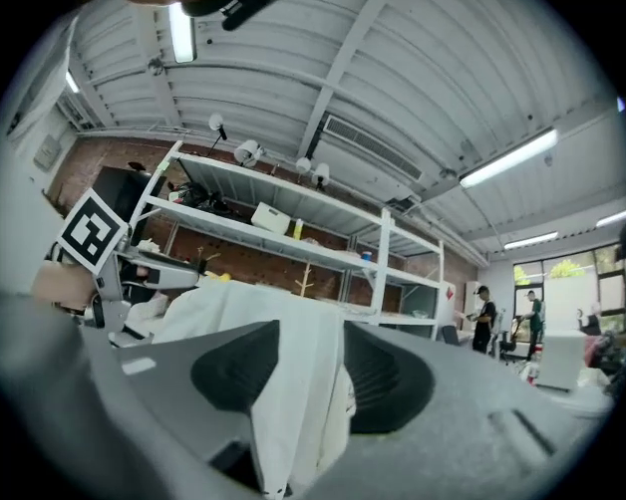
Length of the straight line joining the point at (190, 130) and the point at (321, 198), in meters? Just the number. 2.06
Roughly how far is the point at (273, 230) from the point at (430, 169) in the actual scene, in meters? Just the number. 2.13
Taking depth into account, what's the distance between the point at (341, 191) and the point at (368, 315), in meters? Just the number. 1.57
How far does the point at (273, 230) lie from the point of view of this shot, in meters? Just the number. 0.99
